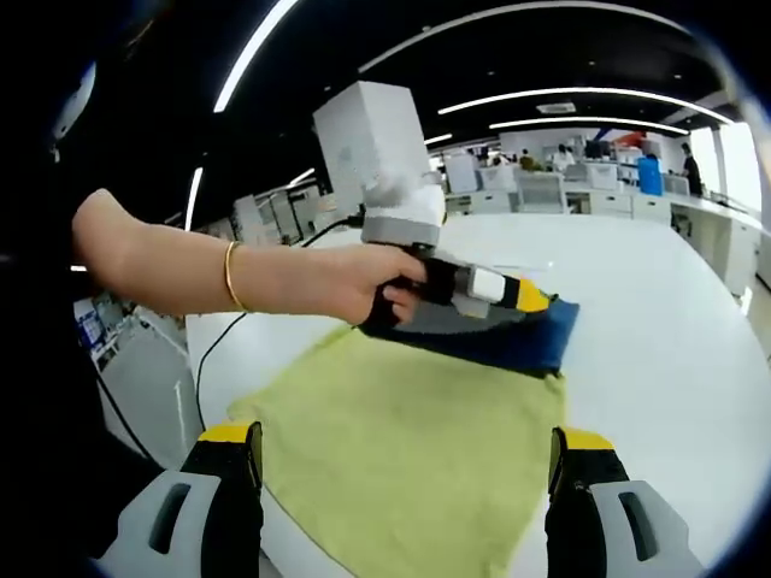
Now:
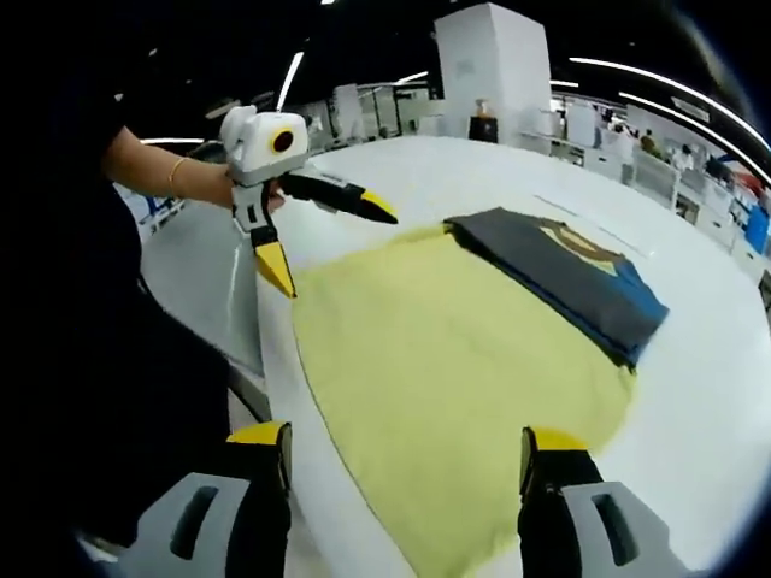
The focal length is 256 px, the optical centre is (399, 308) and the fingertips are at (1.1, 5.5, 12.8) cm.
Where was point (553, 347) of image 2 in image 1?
[476, 392]
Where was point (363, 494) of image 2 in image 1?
[352, 571]
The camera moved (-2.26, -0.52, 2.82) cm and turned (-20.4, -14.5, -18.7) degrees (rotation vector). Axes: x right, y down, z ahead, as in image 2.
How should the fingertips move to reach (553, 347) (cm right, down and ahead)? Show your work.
Match in image 1: (476, 392)
Lens distortion: too large to triangulate
Depth ≈ 19.5 cm
Right of the camera ≈ 13.6 cm
Down from the camera ≈ 3.4 cm
Offset = (right, down, depth) − fingertips = (13.6, 3.4, 19.5) − (1.1, 5.5, 12.8) = (12.5, -2.1, 6.7) cm
If I closed now, would that point be between the fingertips? no
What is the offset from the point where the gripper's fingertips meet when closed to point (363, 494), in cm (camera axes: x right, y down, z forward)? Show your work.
Match in image 1: (352, 571)
Lens distortion: too large to triangulate
Depth ≈ 14.1 cm
Right of the camera ≈ -2.5 cm
Down from the camera ≈ 12.8 cm
Offset = (right, down, depth) − fingertips = (-2.5, 12.8, 14.1) − (1.1, 5.5, 12.8) = (-3.6, 7.3, 1.3) cm
If I closed now, would that point be between the fingertips? no
